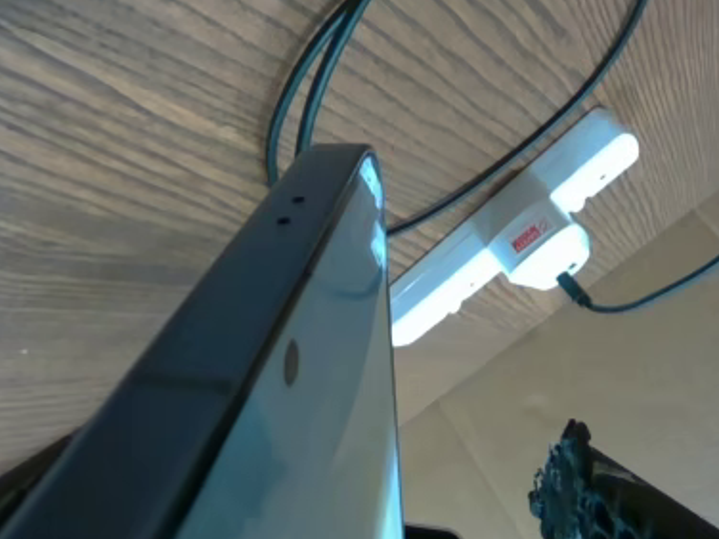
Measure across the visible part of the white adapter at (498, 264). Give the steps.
True span ≈ 20.0 cm
Edges: (409, 343), (637, 143)
Span in the image = sqrt((637 - 409)^2 + (343 - 143)^2) = 303 px
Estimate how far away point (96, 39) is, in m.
0.174
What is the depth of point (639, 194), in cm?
53.7
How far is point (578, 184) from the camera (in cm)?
37.7
